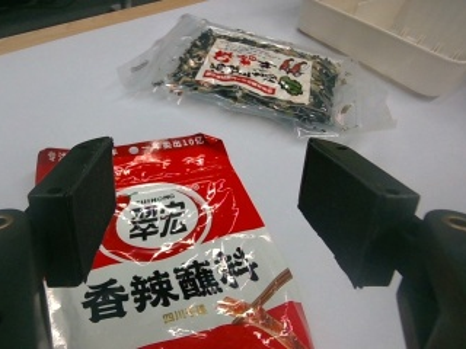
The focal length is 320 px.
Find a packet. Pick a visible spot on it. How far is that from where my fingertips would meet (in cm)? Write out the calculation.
Where the fingertips would meet: pixel (203, 161), depth ≈ 10.8 cm
Packet: pixel (248, 71), depth ≈ 34.8 cm
Ahead = object depth - fingertip depth = 34.8 - 10.8 = 24.0 cm
Right of the fingertips ≈ 6.0 cm
Down from the fingertips ≈ -10.9 cm
Total distance = √(ahead² + right² + down²) = √(24.0² + 6.0² + (-10.9)²) = 27.0 cm
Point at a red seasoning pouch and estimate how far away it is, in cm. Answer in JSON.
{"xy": [190, 287], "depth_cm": 19.7}
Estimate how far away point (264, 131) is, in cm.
30.9
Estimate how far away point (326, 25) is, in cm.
41.5
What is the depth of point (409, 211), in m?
0.074
